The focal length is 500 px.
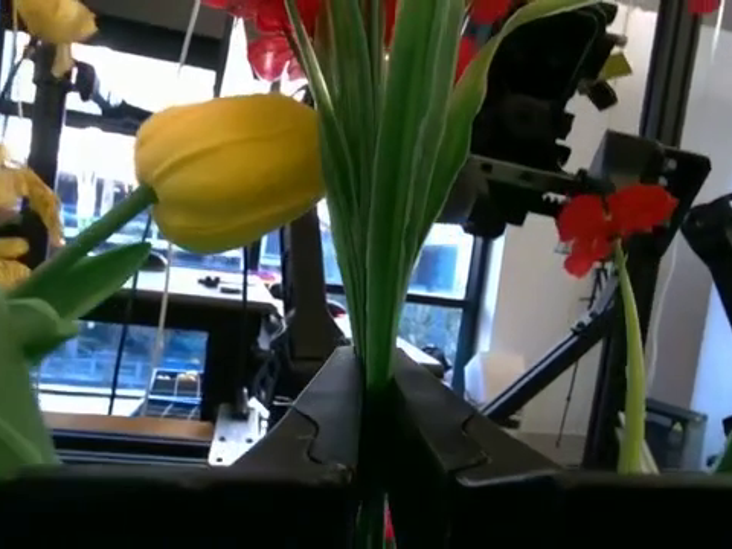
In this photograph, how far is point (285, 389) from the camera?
0.49 metres

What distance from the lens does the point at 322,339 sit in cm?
48.6

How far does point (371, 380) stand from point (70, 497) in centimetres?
5.9

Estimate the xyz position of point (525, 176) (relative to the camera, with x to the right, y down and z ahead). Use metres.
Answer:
(0.084, -0.052, 0.270)

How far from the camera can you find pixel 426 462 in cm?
6.7

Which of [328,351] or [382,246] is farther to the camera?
[328,351]

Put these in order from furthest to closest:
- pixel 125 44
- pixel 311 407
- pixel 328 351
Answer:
pixel 125 44, pixel 328 351, pixel 311 407

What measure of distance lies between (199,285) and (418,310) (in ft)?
7.87

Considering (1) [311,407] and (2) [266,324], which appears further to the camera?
(2) [266,324]

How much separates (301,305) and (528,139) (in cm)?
28.9

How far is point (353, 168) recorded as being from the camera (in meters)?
0.10

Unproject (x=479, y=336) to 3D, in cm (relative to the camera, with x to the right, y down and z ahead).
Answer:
(67.1, 37.0, 301.3)

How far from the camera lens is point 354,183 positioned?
0.10m

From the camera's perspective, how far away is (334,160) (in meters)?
0.10

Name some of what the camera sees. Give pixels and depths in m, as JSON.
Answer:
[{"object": "yellow tulip", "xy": [232, 168], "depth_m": 0.121}]

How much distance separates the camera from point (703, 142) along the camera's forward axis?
2638mm

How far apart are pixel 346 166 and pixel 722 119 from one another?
3.16 meters

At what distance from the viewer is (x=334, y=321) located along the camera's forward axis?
50.0 cm
